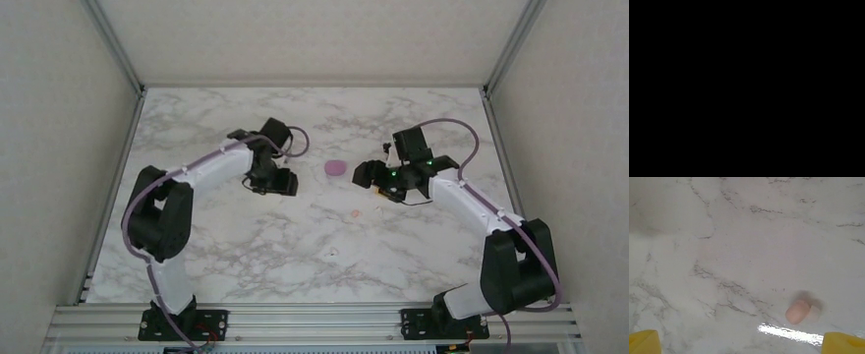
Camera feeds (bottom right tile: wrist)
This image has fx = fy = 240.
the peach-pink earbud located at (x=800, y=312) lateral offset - 0.045 metres to the right.
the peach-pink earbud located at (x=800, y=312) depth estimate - 0.182 metres.
